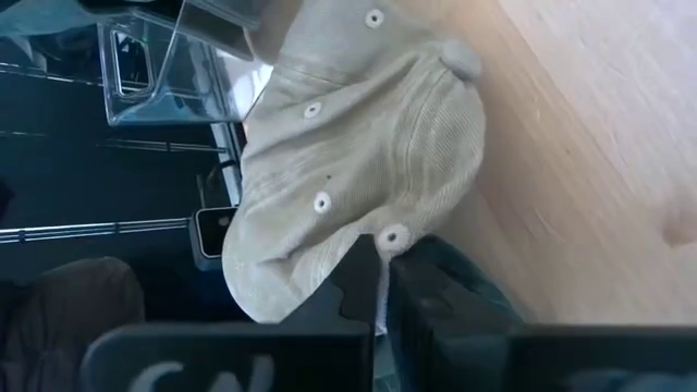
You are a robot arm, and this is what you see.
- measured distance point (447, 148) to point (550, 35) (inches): 2.5
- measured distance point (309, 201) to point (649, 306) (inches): 4.8
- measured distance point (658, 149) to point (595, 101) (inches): 1.0
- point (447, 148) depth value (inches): 4.7
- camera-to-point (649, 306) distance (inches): 4.4
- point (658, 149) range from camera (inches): 4.3
